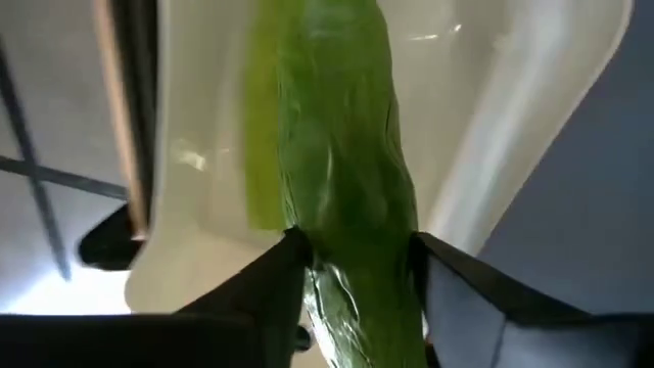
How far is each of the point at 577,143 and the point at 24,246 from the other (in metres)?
2.05

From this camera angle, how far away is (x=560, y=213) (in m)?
0.20

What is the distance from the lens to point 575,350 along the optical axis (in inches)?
1.68

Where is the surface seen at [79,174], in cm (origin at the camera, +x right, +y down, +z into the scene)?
(-94.7, -5.0, 123.7)

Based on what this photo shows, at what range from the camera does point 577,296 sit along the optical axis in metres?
0.22

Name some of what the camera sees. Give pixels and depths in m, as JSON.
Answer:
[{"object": "long green cucumber", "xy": [347, 153], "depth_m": 0.093}]

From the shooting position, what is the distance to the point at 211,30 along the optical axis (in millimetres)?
168

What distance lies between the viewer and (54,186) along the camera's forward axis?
1290mm

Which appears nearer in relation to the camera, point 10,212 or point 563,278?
point 563,278

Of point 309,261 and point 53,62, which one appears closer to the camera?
point 309,261

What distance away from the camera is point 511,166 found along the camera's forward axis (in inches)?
7.35

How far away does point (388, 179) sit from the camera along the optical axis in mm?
95

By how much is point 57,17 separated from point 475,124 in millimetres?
1254

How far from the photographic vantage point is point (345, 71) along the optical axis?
0.300 ft

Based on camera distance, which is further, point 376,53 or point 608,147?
point 608,147

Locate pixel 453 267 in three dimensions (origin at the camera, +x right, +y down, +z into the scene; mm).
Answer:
(29, 19, 77)

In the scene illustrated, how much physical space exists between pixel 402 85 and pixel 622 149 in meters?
0.12

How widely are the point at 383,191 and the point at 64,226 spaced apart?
1727 millimetres
